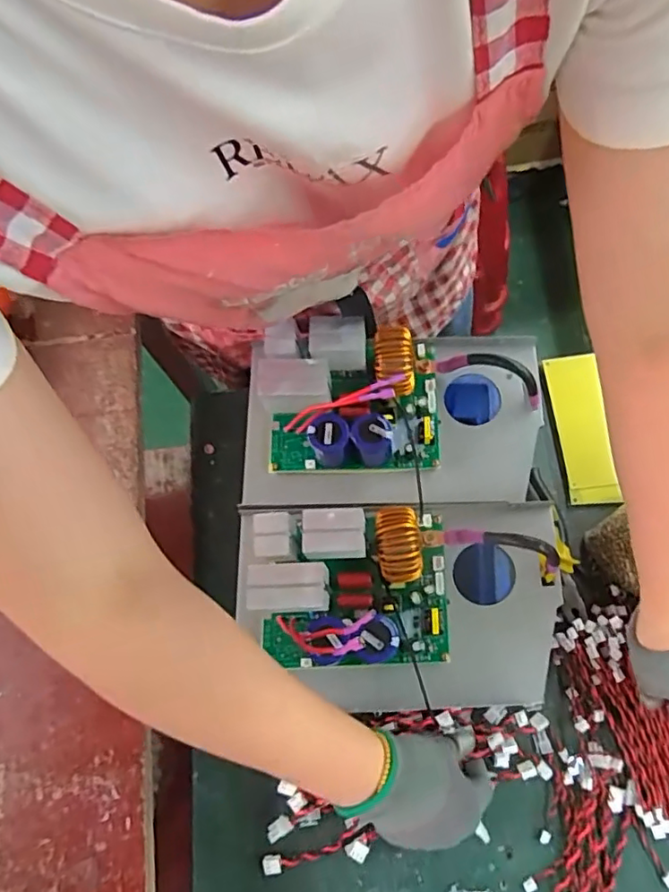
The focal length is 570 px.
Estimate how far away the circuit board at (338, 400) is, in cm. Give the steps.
Edges: (252, 387), (435, 387)
Real span ≈ 15.9 cm
Span in pixels = 435 - 252 = 183 px
Depth = focal length * real span / span in pixels = 570 * 15.9 / 183 = 49.5 cm
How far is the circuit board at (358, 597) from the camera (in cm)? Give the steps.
Edges: (243, 595), (447, 596)
Real span ≈ 15.8 cm
Span in pixels = sqrt((447 - 243)^2 + (596 - 595)^2) = 204 px
Depth = focal length * real span / span in pixels = 570 * 15.8 / 204 = 44.1 cm
